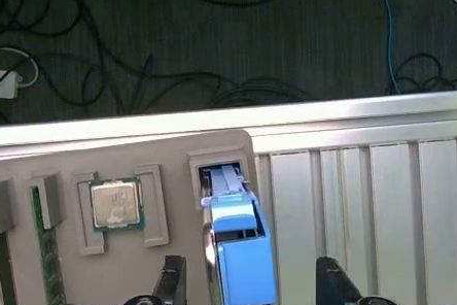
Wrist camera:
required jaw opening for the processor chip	3.3 cm
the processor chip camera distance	29.2 cm
